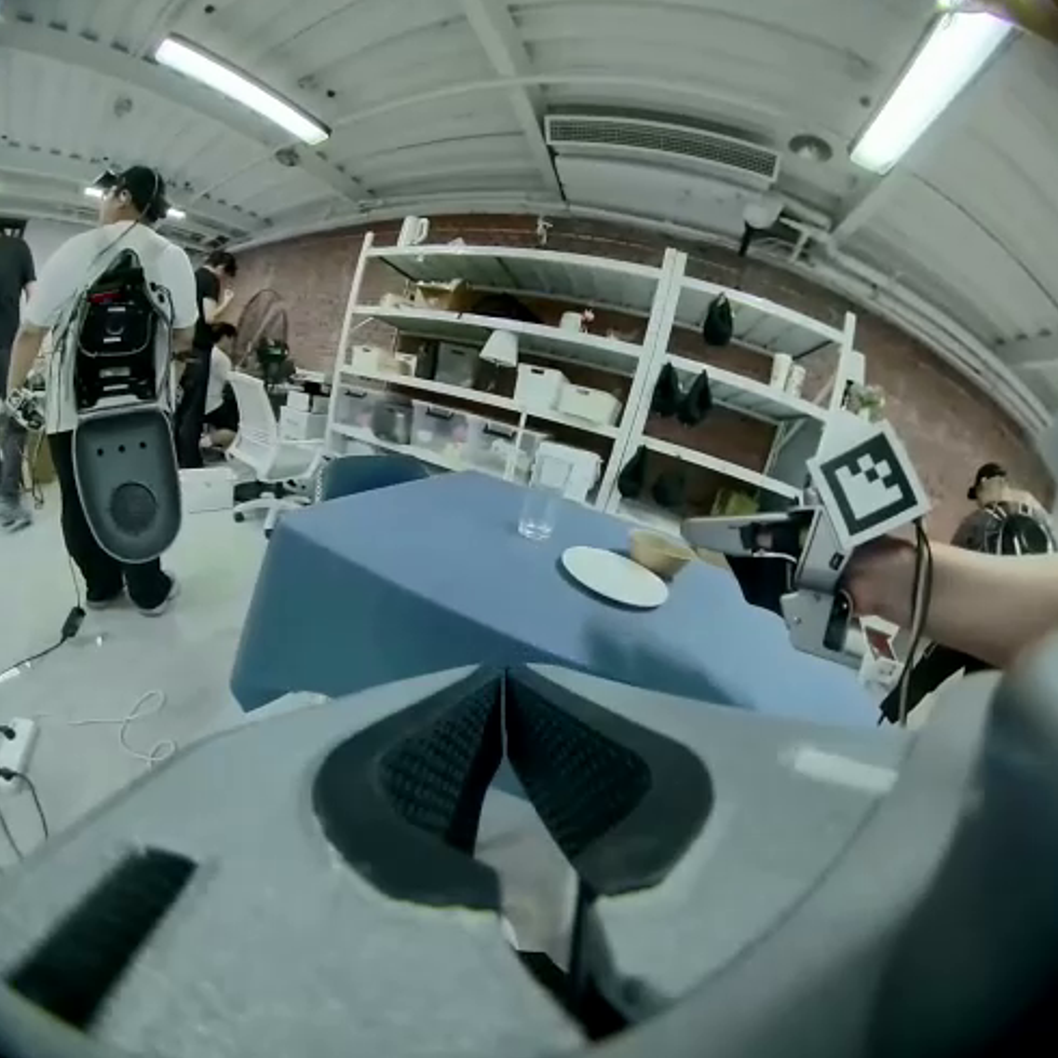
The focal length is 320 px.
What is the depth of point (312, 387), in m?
2.488
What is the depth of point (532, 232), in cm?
202.3
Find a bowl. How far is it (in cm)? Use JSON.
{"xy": [661, 553], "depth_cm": 46.0}
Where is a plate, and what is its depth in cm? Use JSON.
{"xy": [614, 577], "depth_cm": 42.9}
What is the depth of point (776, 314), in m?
1.156
